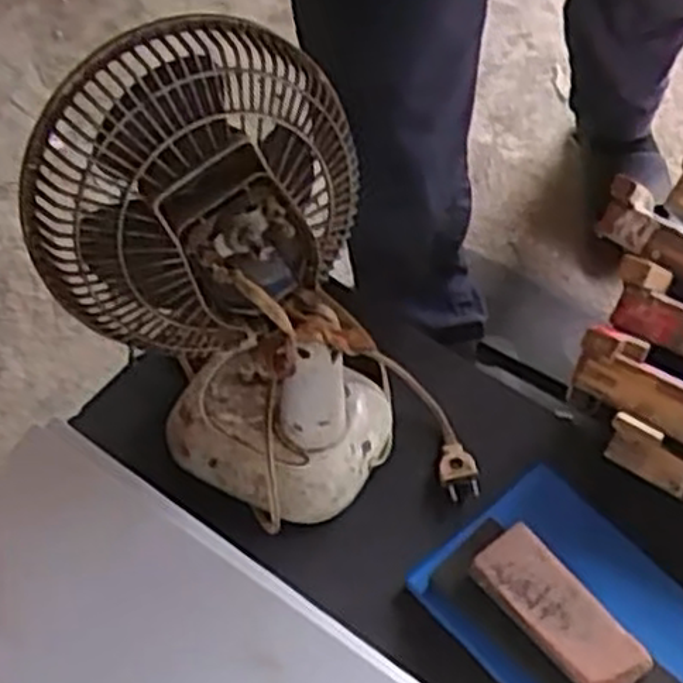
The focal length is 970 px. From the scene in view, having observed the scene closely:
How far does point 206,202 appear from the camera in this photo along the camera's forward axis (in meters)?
0.578

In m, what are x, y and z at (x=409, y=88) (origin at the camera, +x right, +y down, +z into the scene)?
(0.050, -0.182, 0.713)

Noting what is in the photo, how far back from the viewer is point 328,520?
74.2cm

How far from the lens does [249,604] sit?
0.619 meters

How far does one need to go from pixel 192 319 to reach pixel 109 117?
0.131m

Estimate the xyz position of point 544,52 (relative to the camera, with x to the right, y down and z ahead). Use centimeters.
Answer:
(28.9, -41.0, 140.3)

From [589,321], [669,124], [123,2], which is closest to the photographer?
[589,321]

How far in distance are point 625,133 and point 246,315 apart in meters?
0.721

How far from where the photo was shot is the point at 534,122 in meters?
1.361

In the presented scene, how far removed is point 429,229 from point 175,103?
0.329 metres

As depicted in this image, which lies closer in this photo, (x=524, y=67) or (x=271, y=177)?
(x=271, y=177)

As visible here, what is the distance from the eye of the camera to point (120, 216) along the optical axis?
566 millimetres

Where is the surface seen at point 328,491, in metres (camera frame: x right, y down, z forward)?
(-0.010, 0.115, 0.740)

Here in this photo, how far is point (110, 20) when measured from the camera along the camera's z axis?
4.853 ft

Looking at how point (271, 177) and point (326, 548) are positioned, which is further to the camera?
point (326, 548)

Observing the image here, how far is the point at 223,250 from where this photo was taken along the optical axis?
590mm

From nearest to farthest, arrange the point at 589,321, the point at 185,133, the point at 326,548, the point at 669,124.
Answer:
the point at 185,133, the point at 326,548, the point at 589,321, the point at 669,124

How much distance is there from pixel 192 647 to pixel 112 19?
3.654 feet

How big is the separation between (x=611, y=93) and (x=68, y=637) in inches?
33.65

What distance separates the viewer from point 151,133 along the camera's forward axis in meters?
0.552

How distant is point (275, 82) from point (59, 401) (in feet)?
2.168

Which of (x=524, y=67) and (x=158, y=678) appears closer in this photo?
(x=158, y=678)

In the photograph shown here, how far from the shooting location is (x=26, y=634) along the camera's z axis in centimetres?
61.1
